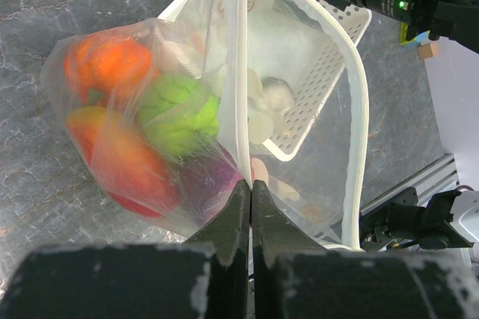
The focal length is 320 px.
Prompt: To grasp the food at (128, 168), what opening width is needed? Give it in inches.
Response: 2.0 inches

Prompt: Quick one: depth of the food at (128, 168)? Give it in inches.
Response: 9.7 inches

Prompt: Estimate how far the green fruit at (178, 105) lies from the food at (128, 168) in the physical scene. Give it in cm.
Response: 6.2 centimeters

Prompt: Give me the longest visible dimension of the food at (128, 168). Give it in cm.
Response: 11.5 centimeters

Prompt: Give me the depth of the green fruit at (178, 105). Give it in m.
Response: 0.248 meters

